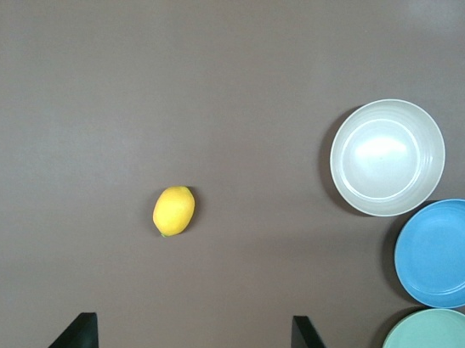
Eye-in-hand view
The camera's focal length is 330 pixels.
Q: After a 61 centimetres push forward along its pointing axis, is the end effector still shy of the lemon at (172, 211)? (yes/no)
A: no
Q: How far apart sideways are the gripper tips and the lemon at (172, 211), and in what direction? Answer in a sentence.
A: With respect to the gripper tips, the lateral displacement of the lemon at (172, 211) is 2.3 inches to the left.
